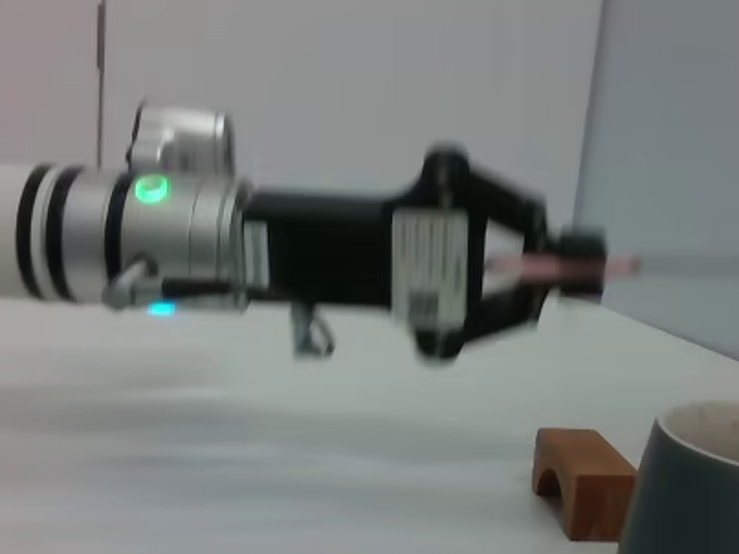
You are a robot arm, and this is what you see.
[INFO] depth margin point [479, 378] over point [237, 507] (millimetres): 231
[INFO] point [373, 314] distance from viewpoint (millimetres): 850
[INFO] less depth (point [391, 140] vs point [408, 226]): point [408, 226]
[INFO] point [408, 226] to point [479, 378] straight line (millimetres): 281
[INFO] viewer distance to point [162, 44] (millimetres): 832
